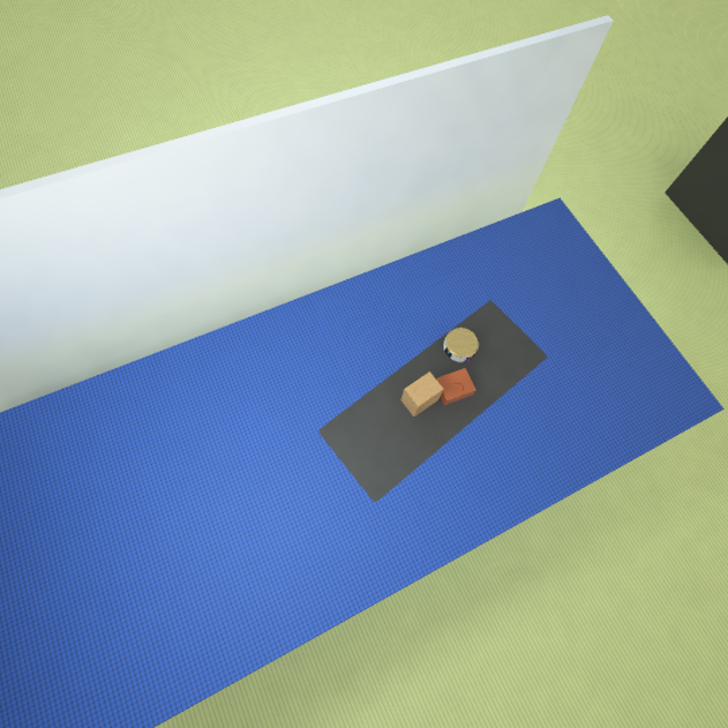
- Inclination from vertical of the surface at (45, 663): 90 degrees
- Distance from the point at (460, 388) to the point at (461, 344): 11.6 centimeters
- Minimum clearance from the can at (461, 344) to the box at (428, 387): 9.6 centimeters
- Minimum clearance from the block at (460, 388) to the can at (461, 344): 2.8 centimeters
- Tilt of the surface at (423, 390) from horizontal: 1 degree
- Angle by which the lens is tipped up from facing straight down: 23 degrees
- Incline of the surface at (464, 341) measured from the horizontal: 0 degrees
